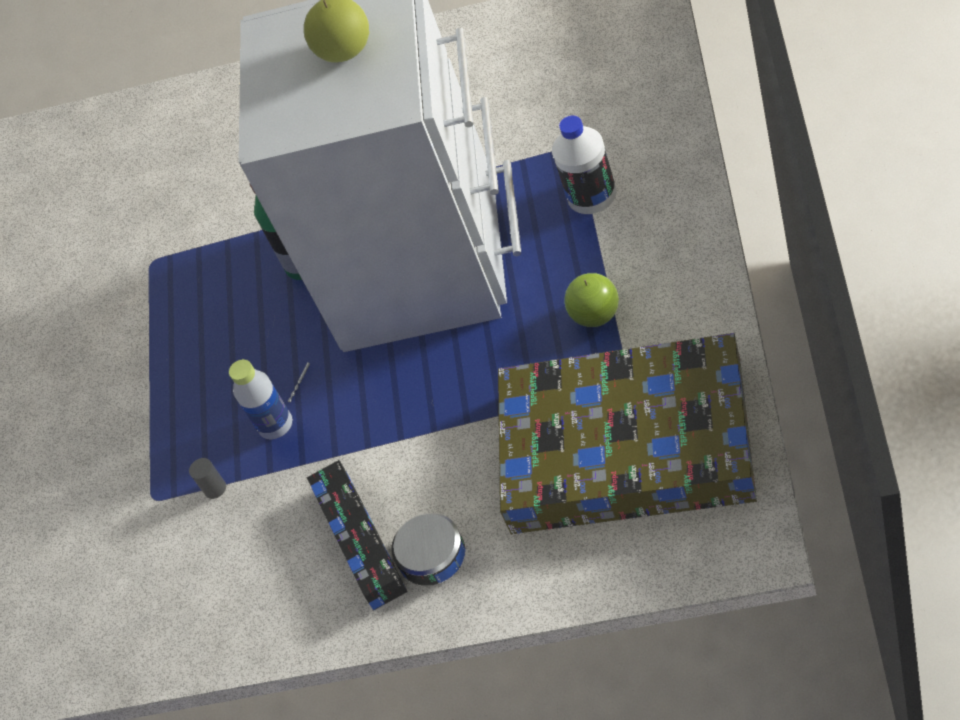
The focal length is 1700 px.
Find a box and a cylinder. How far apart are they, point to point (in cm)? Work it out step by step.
Box: pixel (624, 435), depth ~ 201.5 cm
Cylinder: pixel (207, 478), depth ~ 214.8 cm
Gap in the image plane ~ 52.0 cm
Depth gap = 214.8 - 201.5 = 13.3 cm
Total distance = sqrt(gap in the image plane**2 + depth gap**2) = sqrt(52.0**2 + 13.3**2) = 53.7 cm
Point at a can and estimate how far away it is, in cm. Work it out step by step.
Pixel: (428, 549)
Edge pixels: (410, 519), (446, 579)
Apparent size = sqrt((446 - 410)**2 + (579 - 519)**2) = 70 px
Physical size ~ 8.7 cm
Depth = focal length * physical size / apparent size = 1700 * 8.7 / 70 = 211.3 cm
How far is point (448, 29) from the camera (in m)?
2.58
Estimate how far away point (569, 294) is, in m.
2.16
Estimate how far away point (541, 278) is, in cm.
225.8
